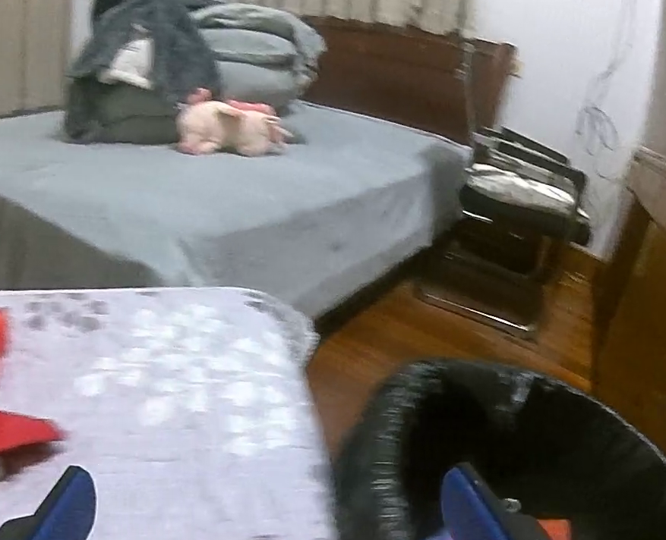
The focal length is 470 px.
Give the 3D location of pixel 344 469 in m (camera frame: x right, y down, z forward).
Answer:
(0.010, 0.132, 0.292)

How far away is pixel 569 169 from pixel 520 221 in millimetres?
248

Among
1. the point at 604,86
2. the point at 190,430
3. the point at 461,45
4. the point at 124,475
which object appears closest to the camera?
the point at 124,475

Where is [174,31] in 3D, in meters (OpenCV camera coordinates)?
(-0.468, -0.781, 1.285)

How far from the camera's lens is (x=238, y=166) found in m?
1.138

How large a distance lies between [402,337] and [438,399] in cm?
107.8

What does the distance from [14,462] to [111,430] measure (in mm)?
76

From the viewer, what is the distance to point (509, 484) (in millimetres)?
411

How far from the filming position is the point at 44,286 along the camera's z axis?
0.851m

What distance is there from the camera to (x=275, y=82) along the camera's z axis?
1403mm

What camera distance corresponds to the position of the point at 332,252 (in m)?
1.142

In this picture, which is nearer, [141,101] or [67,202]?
[67,202]

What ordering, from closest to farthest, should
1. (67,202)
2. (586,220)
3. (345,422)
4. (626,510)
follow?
(626,510)
(67,202)
(345,422)
(586,220)

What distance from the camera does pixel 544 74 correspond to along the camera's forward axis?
6.796 ft

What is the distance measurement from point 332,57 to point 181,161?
5.677 feet

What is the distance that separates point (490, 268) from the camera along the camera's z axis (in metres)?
2.012

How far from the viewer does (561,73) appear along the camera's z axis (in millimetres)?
2023

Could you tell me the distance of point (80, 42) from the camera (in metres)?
2.315

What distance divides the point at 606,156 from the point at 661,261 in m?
1.205

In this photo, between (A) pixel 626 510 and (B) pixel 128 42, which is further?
(B) pixel 128 42

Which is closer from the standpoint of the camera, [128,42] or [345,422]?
[345,422]

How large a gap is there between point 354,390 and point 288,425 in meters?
0.861

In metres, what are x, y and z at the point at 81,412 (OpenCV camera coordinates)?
(-0.186, 0.103, 0.298)
